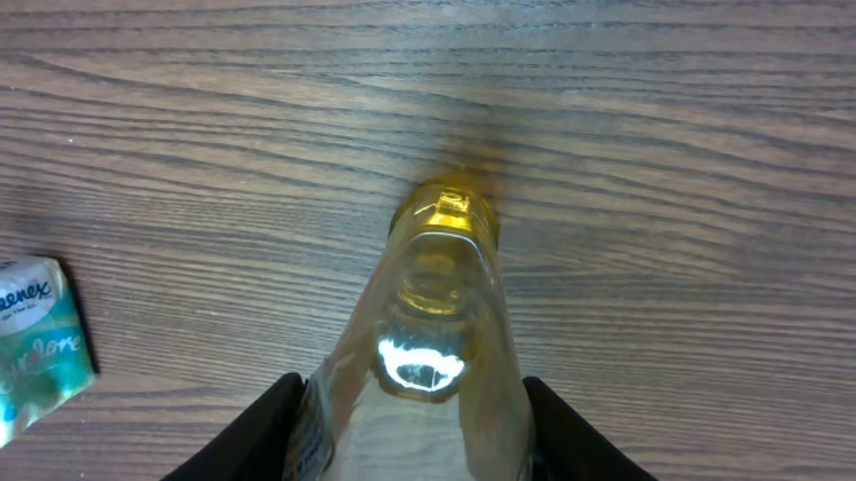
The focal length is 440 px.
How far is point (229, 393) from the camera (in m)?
0.23
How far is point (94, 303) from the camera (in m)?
0.22
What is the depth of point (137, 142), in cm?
19.1
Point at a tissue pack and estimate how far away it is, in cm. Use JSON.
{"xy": [32, 340], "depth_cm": 20.0}
